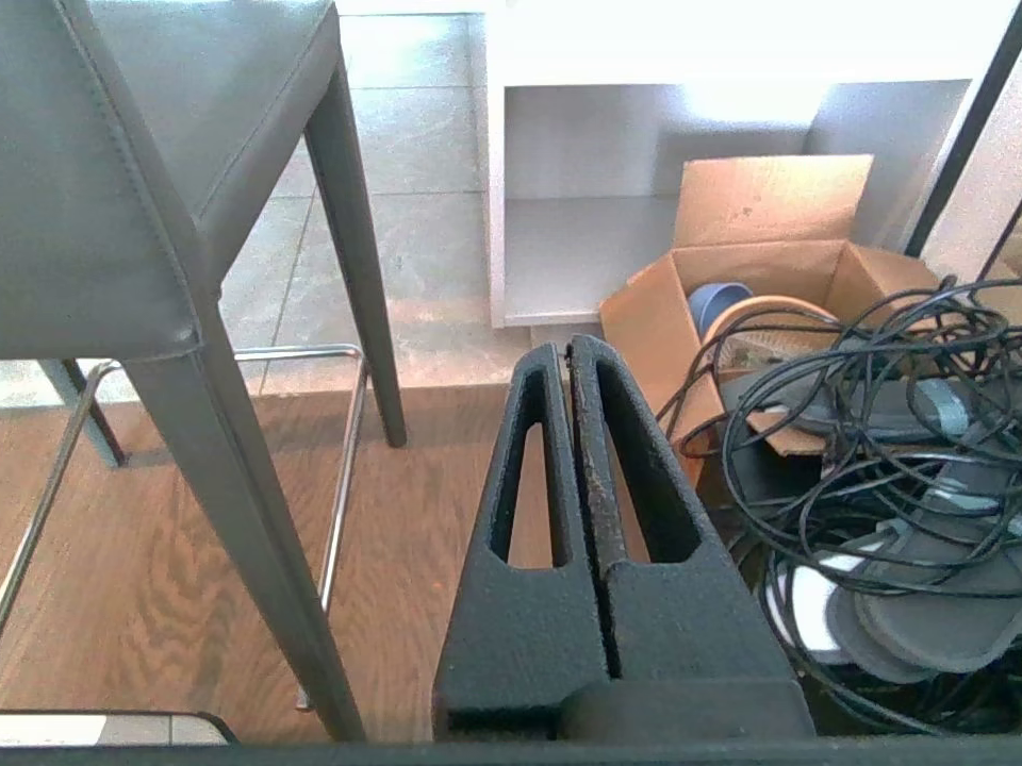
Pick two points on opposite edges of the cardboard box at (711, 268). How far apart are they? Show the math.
Physical span: about 36.2 cm
Edges: (600, 319), (857, 203)
Apparent span = sqrt((857 - 600)^2 + (319 - 203)^2) = 282 px
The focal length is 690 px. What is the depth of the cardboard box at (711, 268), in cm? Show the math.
Distance = focal length * physical span / apparent span = 690 * 36.2 / 282 = 88.6 cm
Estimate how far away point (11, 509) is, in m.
0.876
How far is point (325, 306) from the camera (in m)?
1.189
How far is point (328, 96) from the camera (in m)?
0.704
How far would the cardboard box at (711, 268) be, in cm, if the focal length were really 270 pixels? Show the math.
Distance = focal length * physical span / apparent span = 270 * 36.2 / 282 = 34.7 cm
